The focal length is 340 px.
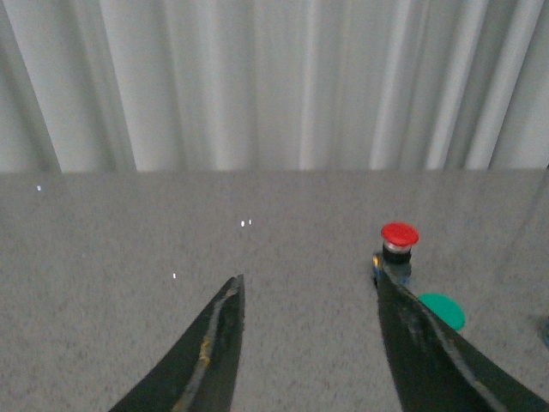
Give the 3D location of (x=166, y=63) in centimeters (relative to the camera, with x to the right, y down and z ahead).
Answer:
(-18.5, -25.4, 58.7)

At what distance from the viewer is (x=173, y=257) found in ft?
1.446

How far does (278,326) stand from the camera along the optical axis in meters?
0.345

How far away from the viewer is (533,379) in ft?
0.969

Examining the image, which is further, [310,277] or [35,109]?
[35,109]

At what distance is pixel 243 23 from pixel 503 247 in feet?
1.671

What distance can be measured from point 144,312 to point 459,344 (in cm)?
35.0

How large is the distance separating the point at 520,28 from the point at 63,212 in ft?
2.573

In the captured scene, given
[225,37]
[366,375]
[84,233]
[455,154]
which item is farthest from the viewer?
[455,154]

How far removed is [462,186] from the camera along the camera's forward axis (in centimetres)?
59.9

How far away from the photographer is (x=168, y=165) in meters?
0.672

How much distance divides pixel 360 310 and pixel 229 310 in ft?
1.019

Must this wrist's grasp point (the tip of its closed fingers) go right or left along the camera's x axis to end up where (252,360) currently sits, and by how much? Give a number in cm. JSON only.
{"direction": "left", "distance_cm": 3.0}

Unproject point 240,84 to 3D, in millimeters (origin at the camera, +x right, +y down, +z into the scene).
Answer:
(-58, -220, 594)

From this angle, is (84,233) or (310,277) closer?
(310,277)

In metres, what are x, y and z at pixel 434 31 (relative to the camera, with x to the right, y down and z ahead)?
(0.264, -0.296, 0.559)

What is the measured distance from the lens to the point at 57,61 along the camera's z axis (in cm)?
57.2

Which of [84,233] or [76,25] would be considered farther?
[76,25]

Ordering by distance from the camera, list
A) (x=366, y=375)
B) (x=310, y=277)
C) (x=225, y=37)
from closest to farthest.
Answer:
1. (x=366, y=375)
2. (x=310, y=277)
3. (x=225, y=37)

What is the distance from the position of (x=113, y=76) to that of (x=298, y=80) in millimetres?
319

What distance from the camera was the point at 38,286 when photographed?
0.397m

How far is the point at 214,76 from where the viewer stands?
57.3cm

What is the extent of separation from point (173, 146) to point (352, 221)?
1.219 feet

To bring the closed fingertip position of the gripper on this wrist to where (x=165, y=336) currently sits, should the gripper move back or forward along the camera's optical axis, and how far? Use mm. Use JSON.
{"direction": "forward", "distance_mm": 234}

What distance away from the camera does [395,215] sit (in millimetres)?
523

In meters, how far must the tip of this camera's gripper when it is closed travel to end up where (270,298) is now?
0.288

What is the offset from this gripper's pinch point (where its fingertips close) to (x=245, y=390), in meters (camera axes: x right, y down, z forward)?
(-0.034, 0.133, 0.187)
